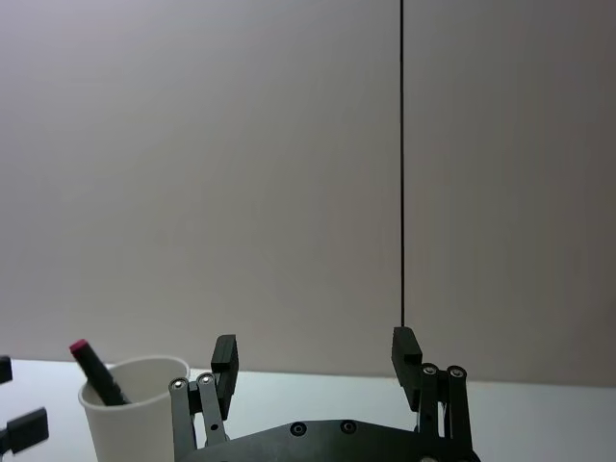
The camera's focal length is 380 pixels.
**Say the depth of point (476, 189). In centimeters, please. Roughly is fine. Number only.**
47

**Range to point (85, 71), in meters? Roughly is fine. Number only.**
0.52

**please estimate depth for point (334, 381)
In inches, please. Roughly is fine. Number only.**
20

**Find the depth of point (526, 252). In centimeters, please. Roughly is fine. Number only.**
47

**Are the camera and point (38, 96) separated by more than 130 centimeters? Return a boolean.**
false

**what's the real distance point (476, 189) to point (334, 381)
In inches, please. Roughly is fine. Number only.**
12

